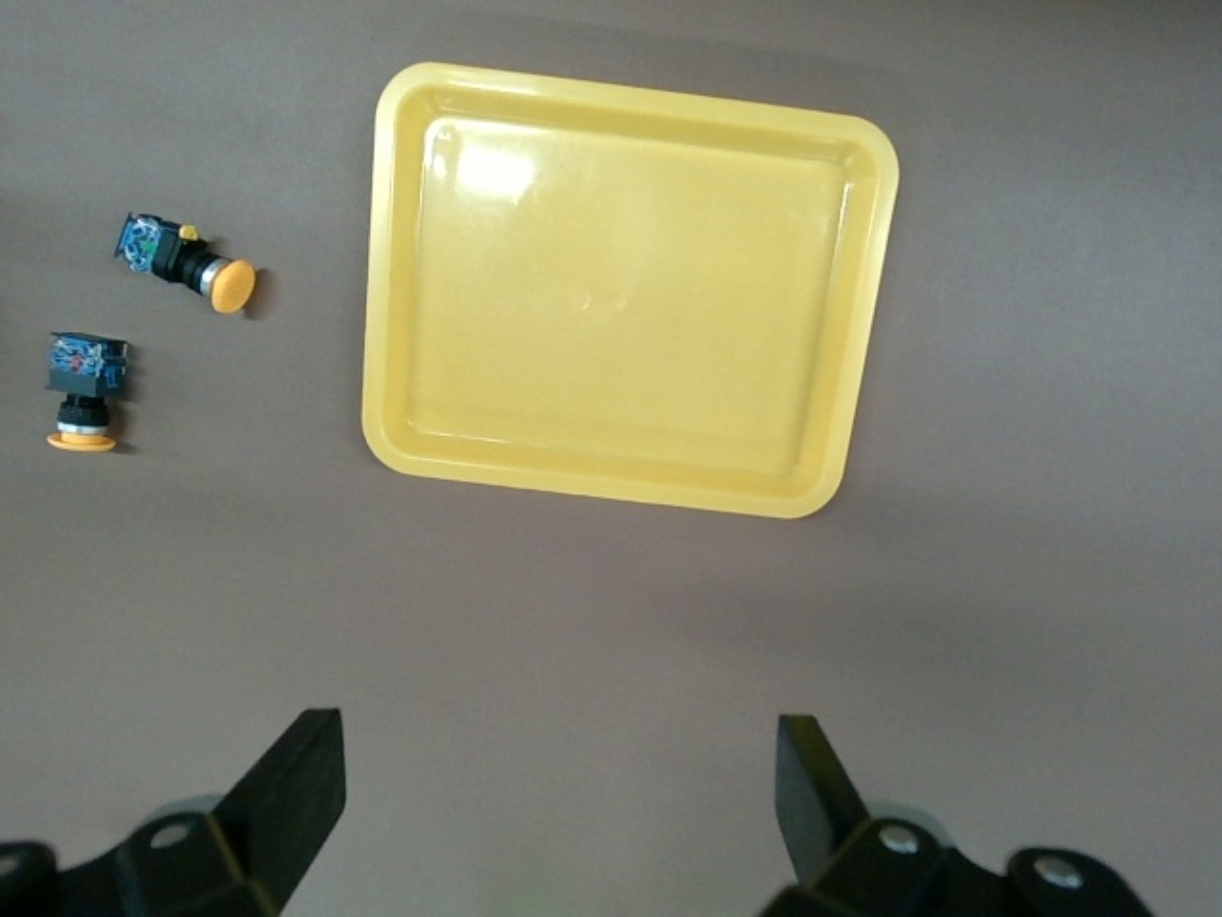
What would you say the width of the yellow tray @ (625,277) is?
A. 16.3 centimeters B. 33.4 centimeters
B.
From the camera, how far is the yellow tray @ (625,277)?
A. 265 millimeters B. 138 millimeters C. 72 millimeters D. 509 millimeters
D.
